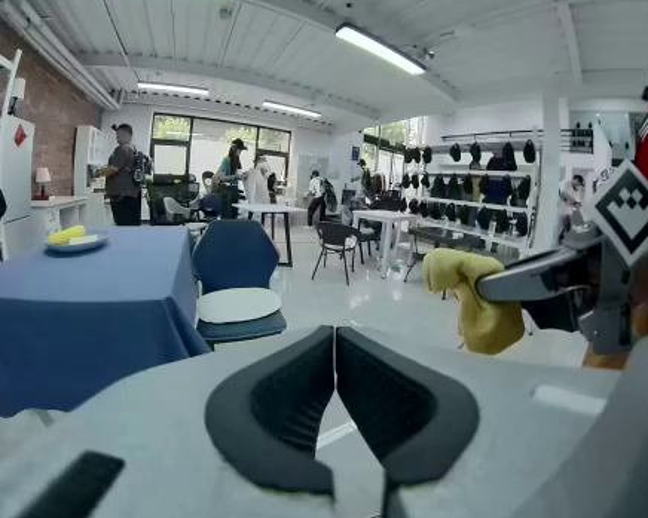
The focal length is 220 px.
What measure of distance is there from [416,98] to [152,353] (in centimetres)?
495.0

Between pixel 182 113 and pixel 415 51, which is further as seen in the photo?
pixel 182 113

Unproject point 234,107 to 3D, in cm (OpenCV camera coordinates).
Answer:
(-221.0, -353.0, 437.2)

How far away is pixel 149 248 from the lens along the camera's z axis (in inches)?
27.03

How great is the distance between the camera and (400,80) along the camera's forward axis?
2856 mm

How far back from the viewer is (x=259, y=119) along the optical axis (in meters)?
4.591

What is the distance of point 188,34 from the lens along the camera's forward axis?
172.6cm

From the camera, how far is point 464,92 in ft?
8.812

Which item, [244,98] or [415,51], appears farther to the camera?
[244,98]

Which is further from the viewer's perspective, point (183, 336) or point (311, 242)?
point (311, 242)

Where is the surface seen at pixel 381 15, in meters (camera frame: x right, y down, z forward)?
(0.580, -2.475, 1.430)

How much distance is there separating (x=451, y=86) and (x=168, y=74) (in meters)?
5.016

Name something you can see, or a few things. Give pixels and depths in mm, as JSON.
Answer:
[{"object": "chair", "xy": [235, 282], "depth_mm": 1231}]

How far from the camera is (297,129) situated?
461.8 cm

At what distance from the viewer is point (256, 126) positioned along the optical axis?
4791 millimetres

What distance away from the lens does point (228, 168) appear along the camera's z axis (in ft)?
9.903

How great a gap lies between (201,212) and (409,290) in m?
3.310

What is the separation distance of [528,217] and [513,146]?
899 millimetres
